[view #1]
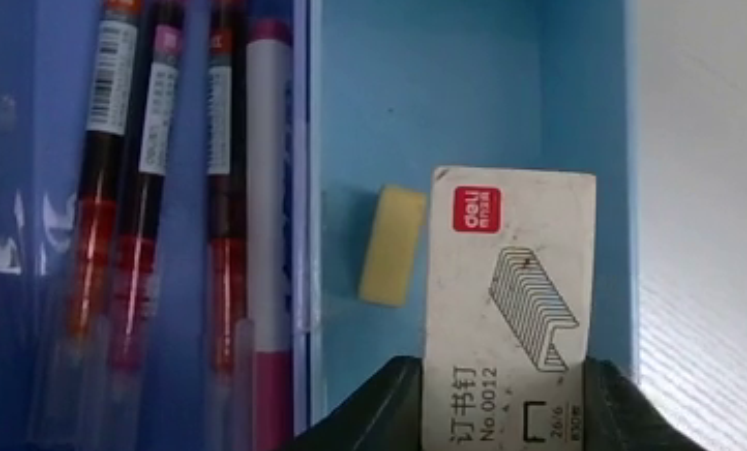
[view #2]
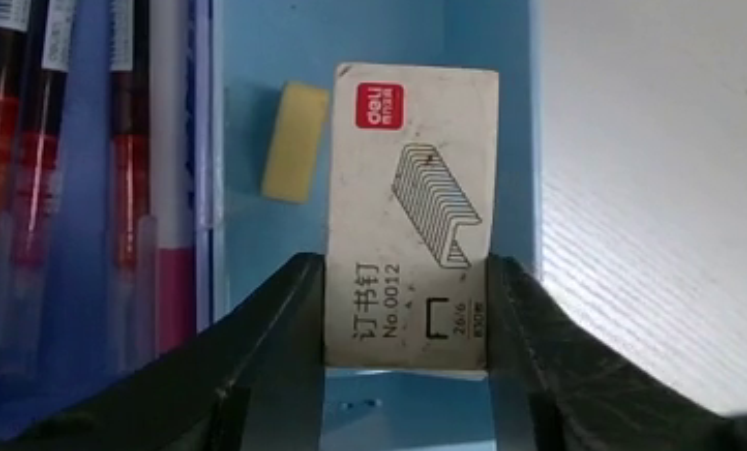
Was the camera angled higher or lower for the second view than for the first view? lower
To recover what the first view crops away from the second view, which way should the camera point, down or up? down
